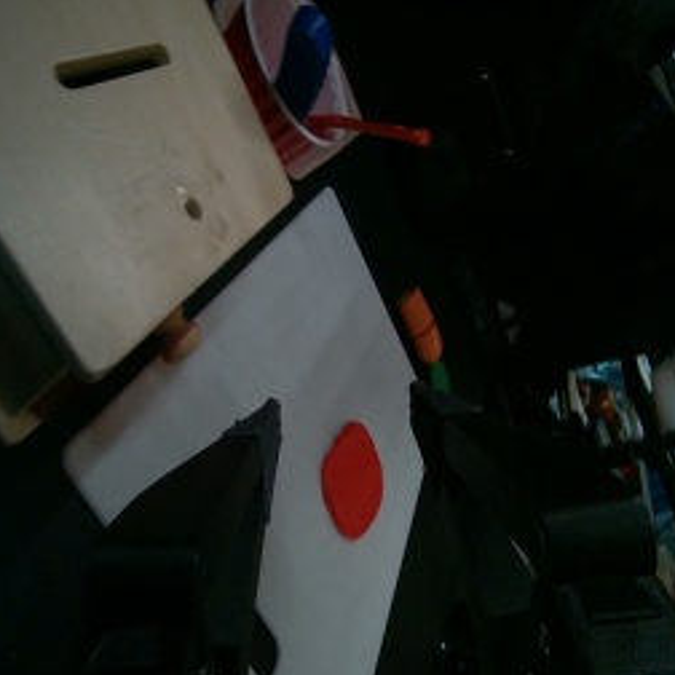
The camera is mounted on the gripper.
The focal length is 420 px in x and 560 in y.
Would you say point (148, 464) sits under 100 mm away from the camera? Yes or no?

No.

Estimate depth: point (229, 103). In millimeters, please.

215 mm.

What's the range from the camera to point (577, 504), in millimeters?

73 mm.

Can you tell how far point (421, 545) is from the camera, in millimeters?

399 mm.

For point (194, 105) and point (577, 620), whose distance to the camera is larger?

Point (194, 105).

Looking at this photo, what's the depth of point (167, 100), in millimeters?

184 mm.

